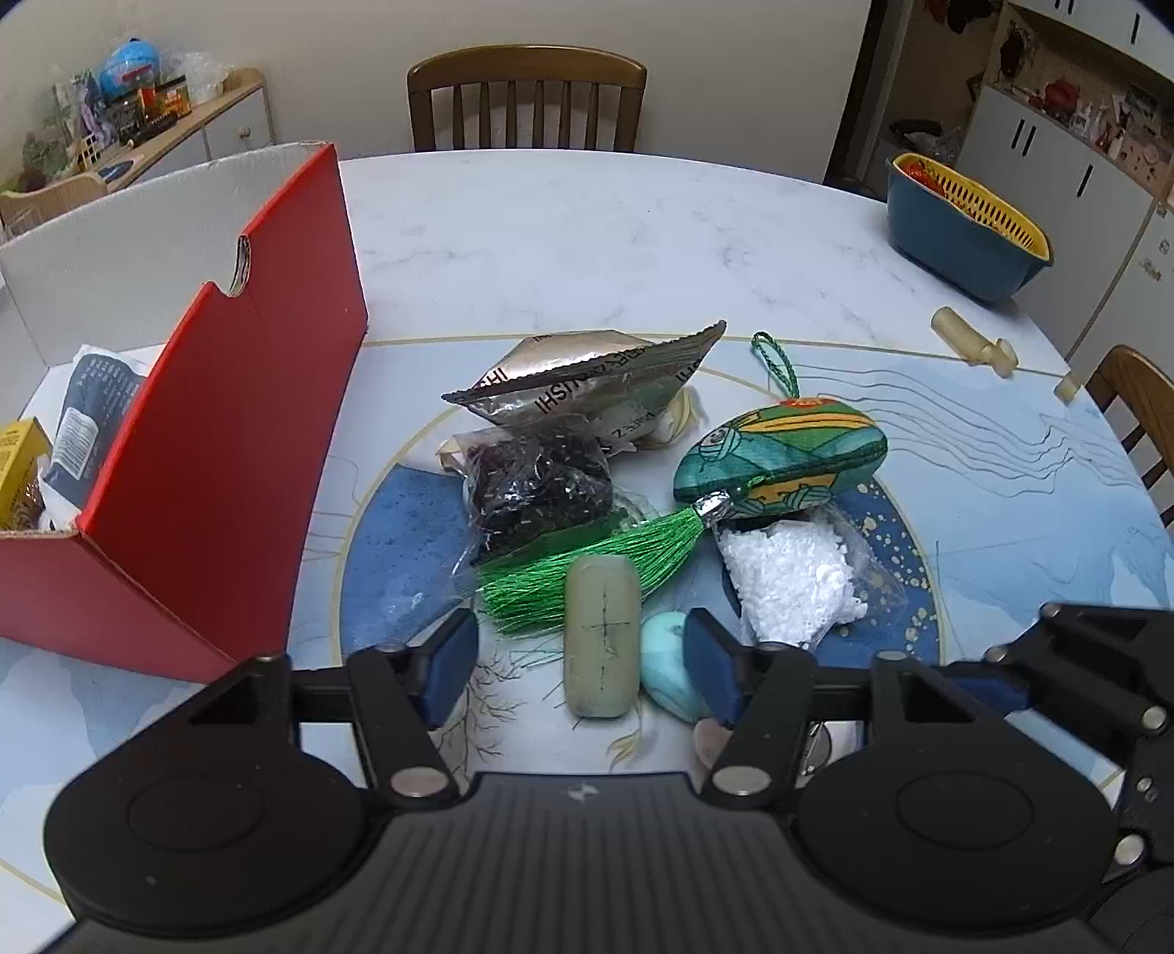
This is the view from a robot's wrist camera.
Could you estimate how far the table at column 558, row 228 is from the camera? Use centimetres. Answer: Estimated at 35.7 centimetres.
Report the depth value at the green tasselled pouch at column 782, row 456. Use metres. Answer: Estimated at 0.182 metres.
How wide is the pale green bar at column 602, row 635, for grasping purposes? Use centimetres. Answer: 2.3 centimetres wide.
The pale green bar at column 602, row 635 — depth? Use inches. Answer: Looks like 6.2 inches.
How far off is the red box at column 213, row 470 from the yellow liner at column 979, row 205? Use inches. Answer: approx 25.8 inches
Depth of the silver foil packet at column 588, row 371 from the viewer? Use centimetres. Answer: The camera is 17.8 centimetres from the silver foil packet at column 588, row 371.
